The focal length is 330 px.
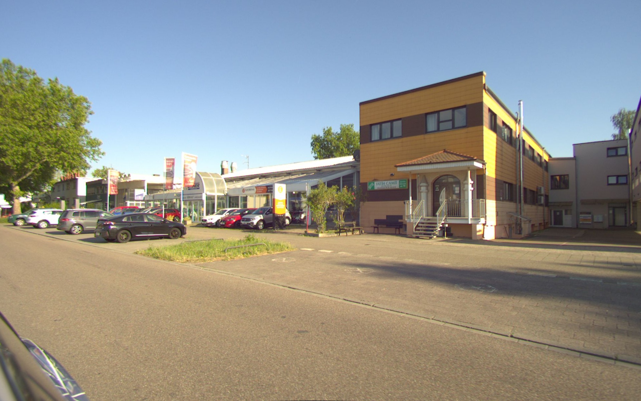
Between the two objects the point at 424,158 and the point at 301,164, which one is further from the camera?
the point at 301,164

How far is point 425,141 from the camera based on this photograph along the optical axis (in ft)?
66.9

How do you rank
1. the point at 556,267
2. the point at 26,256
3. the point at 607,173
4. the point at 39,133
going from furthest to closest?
the point at 39,133 → the point at 607,173 → the point at 26,256 → the point at 556,267

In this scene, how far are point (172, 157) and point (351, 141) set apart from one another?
46171 millimetres

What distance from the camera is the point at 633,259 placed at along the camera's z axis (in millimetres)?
9080

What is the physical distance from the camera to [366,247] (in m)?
12.3

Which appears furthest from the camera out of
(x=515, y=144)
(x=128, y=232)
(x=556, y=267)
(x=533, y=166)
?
(x=533, y=166)

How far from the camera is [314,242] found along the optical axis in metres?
14.0

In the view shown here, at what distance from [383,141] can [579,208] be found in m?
30.1

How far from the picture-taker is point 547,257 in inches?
384

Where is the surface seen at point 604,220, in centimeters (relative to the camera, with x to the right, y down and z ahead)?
(3146, 226, 3627)

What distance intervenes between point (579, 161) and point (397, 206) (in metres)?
30.0

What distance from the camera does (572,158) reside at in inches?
1495

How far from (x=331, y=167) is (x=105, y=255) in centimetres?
2399

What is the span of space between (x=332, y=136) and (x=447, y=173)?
51.0 meters

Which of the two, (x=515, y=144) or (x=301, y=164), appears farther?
(x=301, y=164)

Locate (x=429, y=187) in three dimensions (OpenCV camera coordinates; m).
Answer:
(6.92, -0.71, 20.19)

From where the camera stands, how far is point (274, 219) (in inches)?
920

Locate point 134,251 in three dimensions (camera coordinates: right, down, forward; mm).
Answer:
(-6389, 1771, 11761)

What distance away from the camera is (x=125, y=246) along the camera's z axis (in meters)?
13.1

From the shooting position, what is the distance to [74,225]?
71.8 feet

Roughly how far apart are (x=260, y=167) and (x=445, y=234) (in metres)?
31.2
